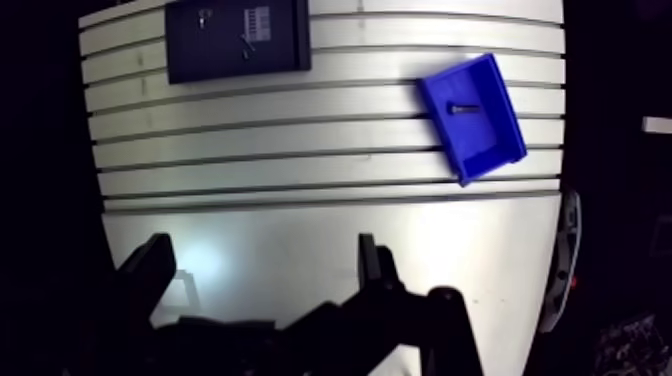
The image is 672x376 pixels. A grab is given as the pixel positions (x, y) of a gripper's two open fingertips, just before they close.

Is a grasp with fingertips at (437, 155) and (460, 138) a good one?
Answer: Yes

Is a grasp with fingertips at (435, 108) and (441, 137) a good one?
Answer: No

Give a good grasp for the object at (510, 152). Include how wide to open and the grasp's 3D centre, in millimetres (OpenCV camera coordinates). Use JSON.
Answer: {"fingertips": [[482, 108], [523, 116]], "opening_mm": 65, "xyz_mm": [242, -122, 493]}

